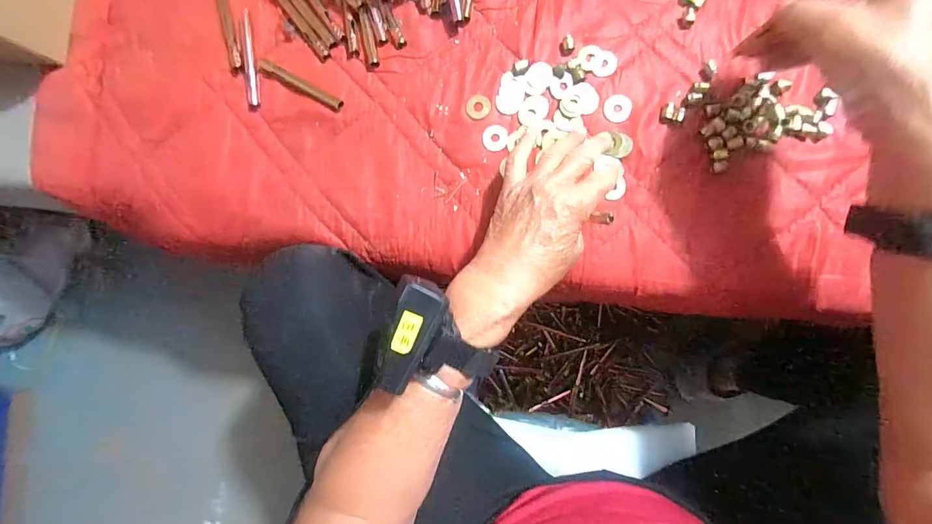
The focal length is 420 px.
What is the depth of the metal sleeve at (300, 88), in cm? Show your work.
Opposite edges: (257, 62), (342, 108)
True size ~ 8.7 cm
Size in the image = sqrt((342 - 257)**2 + (108 - 62)**2) = 97 px
Depth = focal length * true size / size in the image = 420 * 8.7 / 97 = 37.7 cm
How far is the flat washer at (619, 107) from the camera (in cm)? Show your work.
Opposite edges: (603, 108), (632, 108)
True size ~ 2.5 cm
Size in the image = 632 - 603 = 29 px
Depth = focal length * true size / size in the image = 420 * 2.5 / 29 = 36.2 cm
